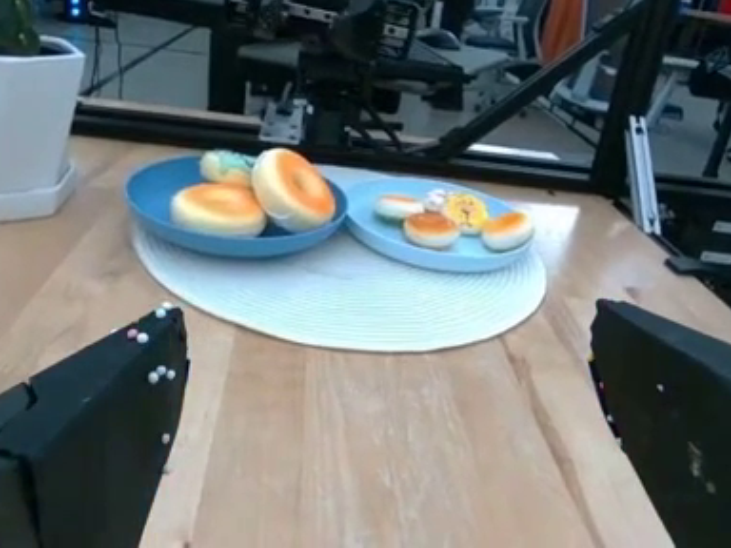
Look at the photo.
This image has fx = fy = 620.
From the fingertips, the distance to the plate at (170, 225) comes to 40 cm.
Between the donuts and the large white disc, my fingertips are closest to the large white disc.
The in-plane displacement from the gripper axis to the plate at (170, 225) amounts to 13 cm left and 12 cm down.
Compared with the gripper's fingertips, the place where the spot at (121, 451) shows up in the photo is lower.
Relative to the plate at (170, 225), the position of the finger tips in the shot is lower.
